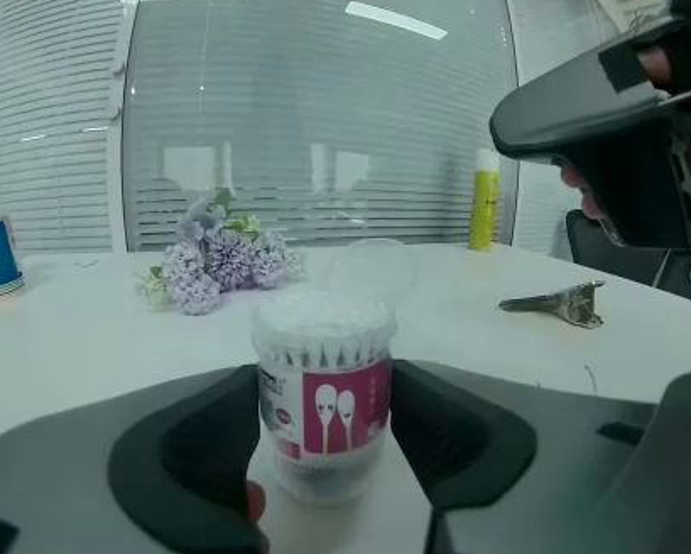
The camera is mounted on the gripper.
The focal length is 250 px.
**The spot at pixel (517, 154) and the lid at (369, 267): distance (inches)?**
12.1 inches

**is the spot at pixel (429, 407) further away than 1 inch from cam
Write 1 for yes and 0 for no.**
1

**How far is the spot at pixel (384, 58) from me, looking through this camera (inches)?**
17.9 inches

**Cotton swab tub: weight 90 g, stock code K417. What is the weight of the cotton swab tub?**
90 g

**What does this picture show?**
A gripper is around a clear tub of cotton swabs on a white table, with flowers, a yellow can and a metal clip-like object further back and another gripper-like device at the upper right.

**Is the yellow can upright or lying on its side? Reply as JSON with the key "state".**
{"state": "upright"}

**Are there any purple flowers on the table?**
Yes, there are.

